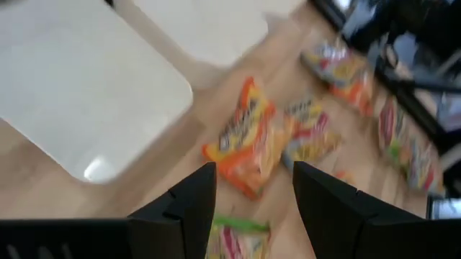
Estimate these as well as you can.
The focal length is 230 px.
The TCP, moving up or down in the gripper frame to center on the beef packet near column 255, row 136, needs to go 6.0 centimeters down.
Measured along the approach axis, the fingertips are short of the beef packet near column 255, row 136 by 20.3 centimeters.
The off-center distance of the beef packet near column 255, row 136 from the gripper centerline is 2.0 centimeters to the right.
